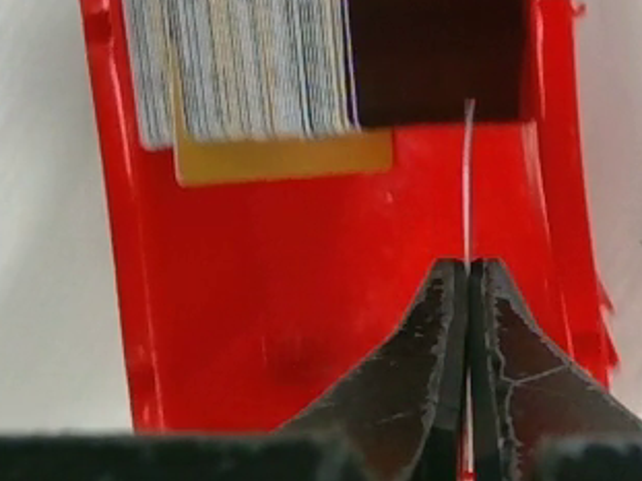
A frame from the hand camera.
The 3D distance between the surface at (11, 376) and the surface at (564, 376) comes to 11.0 inches.
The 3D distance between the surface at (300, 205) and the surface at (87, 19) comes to 3.9 inches.
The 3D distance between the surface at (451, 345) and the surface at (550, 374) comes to 0.5 inches.
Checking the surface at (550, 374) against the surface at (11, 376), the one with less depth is the surface at (550, 374).
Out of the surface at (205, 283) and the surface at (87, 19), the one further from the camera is the surface at (205, 283).
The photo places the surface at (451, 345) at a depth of 4.0 inches.
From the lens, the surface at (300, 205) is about 11.9 inches away.
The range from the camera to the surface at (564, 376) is 3.6 inches.
